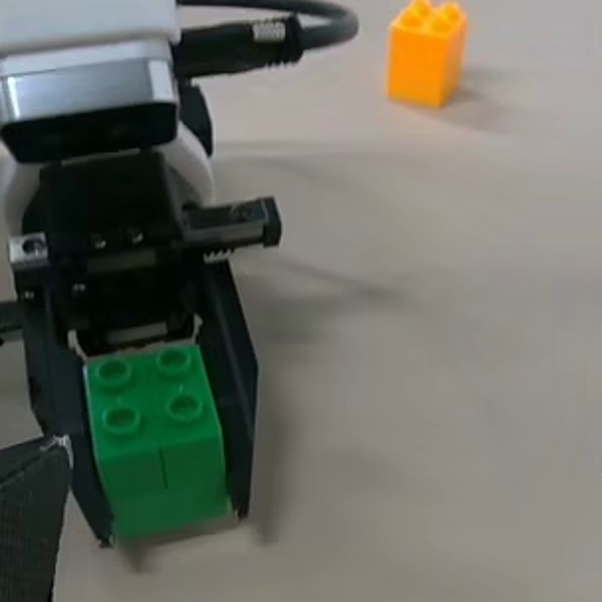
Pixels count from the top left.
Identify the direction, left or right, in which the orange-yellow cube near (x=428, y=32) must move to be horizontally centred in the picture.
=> left
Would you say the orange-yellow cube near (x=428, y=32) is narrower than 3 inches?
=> yes
